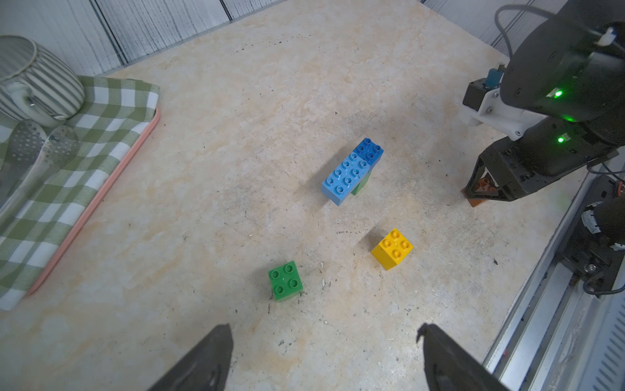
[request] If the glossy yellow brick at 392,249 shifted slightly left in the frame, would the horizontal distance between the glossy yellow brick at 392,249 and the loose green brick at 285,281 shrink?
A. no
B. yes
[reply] B. yes
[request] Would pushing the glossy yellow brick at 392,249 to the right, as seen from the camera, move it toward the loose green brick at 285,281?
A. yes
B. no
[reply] B. no
